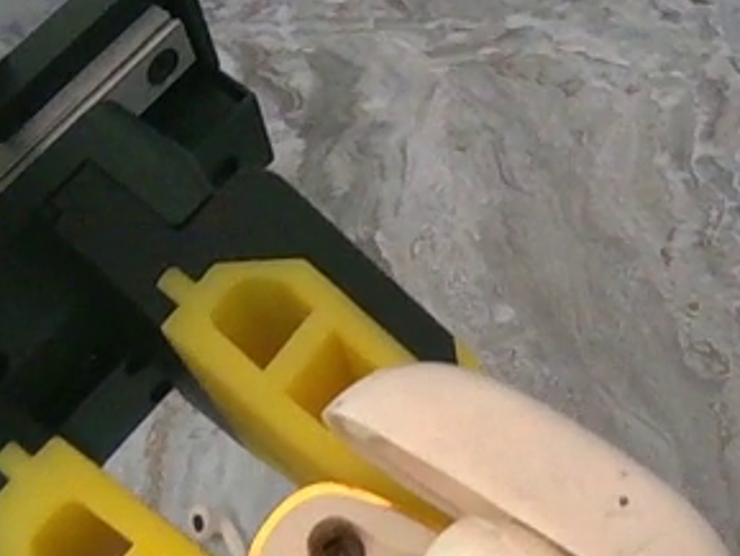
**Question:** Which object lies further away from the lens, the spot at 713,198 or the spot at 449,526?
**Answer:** The spot at 713,198

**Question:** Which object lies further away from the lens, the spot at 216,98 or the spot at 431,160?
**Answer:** The spot at 431,160

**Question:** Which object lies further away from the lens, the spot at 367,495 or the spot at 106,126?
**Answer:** The spot at 106,126

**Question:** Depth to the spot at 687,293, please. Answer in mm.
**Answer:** 444 millimetres

